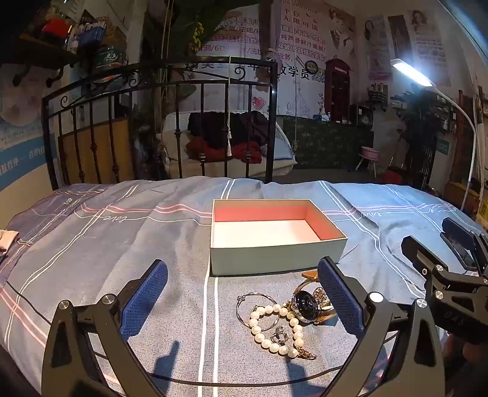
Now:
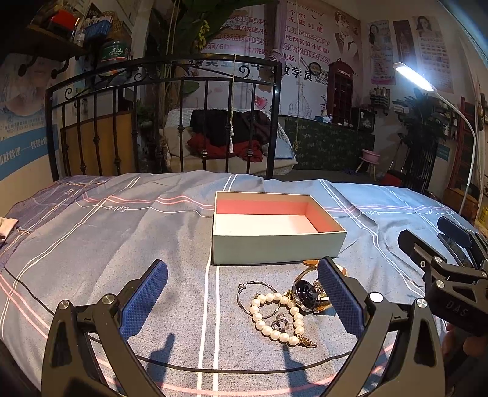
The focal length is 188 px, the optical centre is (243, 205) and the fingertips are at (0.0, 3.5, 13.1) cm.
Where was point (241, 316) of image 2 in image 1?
[240, 329]
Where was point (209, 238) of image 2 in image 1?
[208, 247]
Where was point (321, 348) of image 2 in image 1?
[320, 360]
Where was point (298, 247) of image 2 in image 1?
[298, 255]
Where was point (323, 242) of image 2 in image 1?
[323, 249]
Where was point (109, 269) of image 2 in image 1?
[109, 283]
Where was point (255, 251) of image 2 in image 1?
[254, 262]
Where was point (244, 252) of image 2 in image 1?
[243, 262]
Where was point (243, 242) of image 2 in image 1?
[241, 254]
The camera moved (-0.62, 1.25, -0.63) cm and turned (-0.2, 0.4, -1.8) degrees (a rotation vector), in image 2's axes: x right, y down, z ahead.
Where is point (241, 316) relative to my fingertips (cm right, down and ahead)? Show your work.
Match in image 1: (240, 329)
Lens distortion: too large to triangulate
Estimated depth ~ 17.2 cm
Right of the camera ~ -0.2 cm
Down from the camera ~ 11.6 cm
Offset = (right, down, depth) - fingertips = (-0.2, 11.6, 17.2) - (0.0, 3.5, 13.1) = (-0.2, 8.1, 4.1) cm
Would closing now pinch that exact spot? no
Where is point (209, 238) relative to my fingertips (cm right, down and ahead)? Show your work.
Match in image 1: (208, 247)
Lens distortion: small
Corrected for the turn = (208, 247) rotated by (0.2, -0.4, 1.8) degrees = (205, 245)
Disparity in y = 245 - 238 = 7 px, too small to triangulate
Estimated depth ~ 29.7 cm
Right of the camera = (x - centre x) * depth / focal length = (209 - 243) * 29.7 / 188 = -5.4 cm
Down from the camera = (y - centre y) * depth / focal length = (238 - 205) * 29.7 / 188 = 5.2 cm
Offset = (right, down, depth) - fingertips = (-5.4, 5.2, 29.7) - (0.0, 3.5, 13.1) = (-5.4, 1.7, 16.6) cm
Would closing now pinch that exact spot? no
